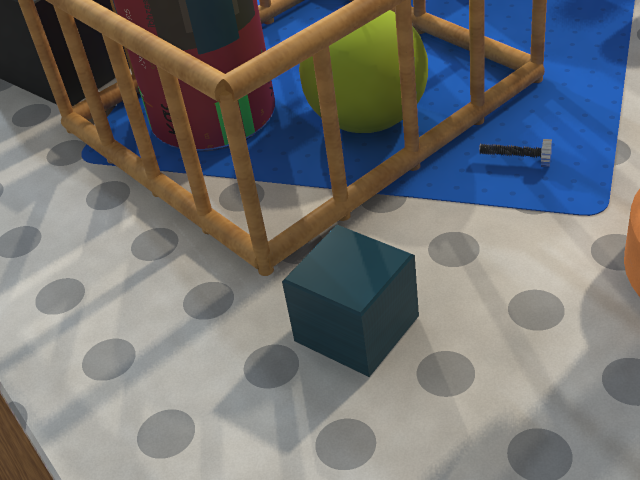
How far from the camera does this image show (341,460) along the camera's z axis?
0.363m

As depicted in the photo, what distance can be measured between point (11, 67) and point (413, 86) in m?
0.276

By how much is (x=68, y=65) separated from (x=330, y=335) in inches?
10.73

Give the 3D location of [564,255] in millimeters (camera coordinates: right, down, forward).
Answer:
(113, 7, 430)

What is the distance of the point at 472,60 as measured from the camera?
1.583ft

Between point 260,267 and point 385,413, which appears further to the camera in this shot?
point 260,267

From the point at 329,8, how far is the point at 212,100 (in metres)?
0.164

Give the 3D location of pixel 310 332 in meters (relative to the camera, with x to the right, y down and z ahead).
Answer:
(-0.004, 0.039, 0.396)

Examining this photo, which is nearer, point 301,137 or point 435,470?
point 435,470

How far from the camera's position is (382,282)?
1.232 ft

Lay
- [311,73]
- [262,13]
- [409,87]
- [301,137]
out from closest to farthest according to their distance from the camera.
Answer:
1. [409,87]
2. [311,73]
3. [301,137]
4. [262,13]

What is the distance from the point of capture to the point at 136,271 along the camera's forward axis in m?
0.457

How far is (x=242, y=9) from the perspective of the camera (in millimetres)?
476

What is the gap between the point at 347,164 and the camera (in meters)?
0.497

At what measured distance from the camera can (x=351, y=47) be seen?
0.471 m

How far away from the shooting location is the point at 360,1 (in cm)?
40.4

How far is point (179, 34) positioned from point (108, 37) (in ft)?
0.150
